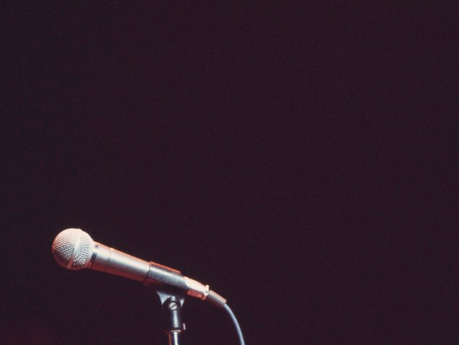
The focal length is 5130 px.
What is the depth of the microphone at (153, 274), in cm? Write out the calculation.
Opposite edges: (52, 255), (219, 295)
True size across the line of sight ≈ 19.6 cm
Apparent size = √((219 − 52)² + (295 − 255)²) = 172 px
Distance from the camera = focal length × true size ÷ apparent size = 5130 × 19.6 ÷ 172 = 584.6 cm
